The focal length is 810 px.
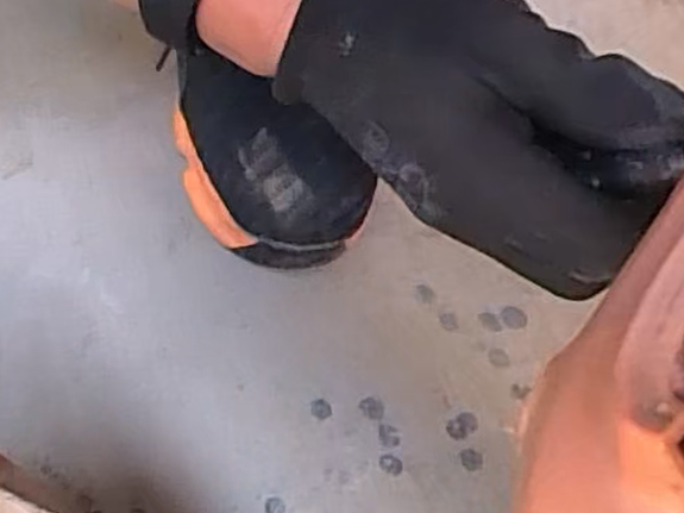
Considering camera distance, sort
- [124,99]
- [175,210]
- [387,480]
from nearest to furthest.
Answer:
[387,480], [175,210], [124,99]

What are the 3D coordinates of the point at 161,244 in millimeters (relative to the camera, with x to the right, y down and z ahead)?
(-88, -6, 387)

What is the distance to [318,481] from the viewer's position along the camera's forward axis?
33.1 cm

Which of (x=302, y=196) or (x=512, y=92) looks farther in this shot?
(x=302, y=196)

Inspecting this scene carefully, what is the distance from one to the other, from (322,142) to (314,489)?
0.484 feet

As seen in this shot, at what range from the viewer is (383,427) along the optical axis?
1.155 ft

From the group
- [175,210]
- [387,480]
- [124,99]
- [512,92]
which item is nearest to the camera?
[512,92]

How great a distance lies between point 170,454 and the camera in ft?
1.067

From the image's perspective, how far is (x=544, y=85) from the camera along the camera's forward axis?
0.844ft

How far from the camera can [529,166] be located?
254 mm

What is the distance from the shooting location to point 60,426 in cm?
32.2

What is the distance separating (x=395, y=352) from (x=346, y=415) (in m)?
0.040

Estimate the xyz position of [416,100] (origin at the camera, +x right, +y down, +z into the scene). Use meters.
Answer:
(0.022, -0.048, 0.255)

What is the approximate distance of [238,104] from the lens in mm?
373

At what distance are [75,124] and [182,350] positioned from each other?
0.515 ft

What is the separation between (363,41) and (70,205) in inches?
7.99

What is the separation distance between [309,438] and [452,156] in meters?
0.144

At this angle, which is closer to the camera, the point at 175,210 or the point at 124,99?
the point at 175,210

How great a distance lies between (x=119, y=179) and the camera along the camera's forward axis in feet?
1.344

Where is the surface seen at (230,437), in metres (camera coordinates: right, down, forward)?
(-0.047, 0.074, 0.335)

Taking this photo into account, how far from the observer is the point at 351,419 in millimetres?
351

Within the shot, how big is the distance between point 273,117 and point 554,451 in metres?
0.274
